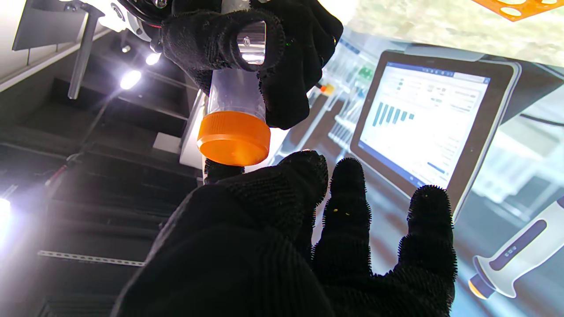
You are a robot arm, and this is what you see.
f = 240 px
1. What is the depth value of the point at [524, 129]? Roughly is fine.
0.49 meters.
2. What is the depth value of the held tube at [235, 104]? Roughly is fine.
0.12 meters.
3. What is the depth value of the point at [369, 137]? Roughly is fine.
0.79 meters.
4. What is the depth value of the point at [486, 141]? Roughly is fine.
0.54 meters.
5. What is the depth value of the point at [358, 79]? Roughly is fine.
0.90 meters.
